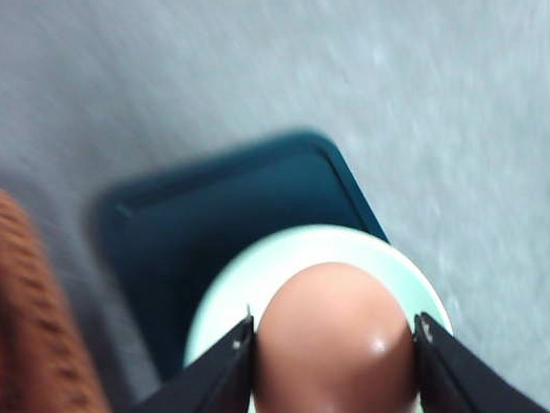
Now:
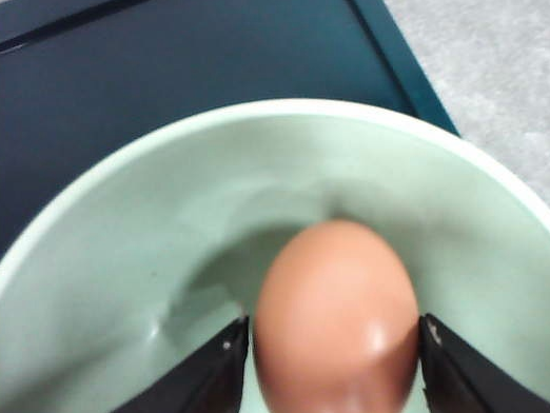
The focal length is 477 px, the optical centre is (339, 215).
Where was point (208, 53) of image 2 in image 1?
[266, 197]
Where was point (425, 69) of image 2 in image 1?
[371, 208]
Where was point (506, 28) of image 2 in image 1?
[412, 190]
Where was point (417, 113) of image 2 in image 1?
[367, 229]
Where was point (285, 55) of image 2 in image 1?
[303, 199]
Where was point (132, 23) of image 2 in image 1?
[230, 181]
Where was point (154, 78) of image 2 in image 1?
[240, 209]
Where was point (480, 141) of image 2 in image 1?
[399, 246]
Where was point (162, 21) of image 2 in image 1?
[245, 181]
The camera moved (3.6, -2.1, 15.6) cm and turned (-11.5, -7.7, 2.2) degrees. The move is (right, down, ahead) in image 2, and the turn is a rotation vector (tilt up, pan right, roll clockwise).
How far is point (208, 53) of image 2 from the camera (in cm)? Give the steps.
Same point in image 1: (266, 197)
Lens distortion: small
With the camera's turn undone = (266, 197) rotated by (11.5, 7.7, -2.2) degrees = (327, 101)
Parallax in x = 327 - 208 = 119 px
Pixels from centre = 327 - 339 = -12 px
Depth = (focal length * move right - pixels from centre * move ahead) / parallax = (477 * 3.6 - (-12) * 15.6) / 119 = (1717.2 - (-187.2)) / 119 = 1904.4 / 119 = 16.0 cm
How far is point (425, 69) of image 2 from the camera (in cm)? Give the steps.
Same point in image 1: (371, 208)
Lens distortion: small
With the camera's turn undone = (371, 208) rotated by (11.5, 7.7, -2.2) degrees = (436, 107)
Parallax in y = 107 - 69 = 38 px
Pixels from centre = 107 - 215 = -108 px
Depth = (focal length * move down - pixels from centre * move ahead) / parallax = (477 * (-2.1) - (-108) * 15.6) / 38 = (-1001.7 - (-1684.8)) / 38 = 683.1 / 38 = 18.0 cm
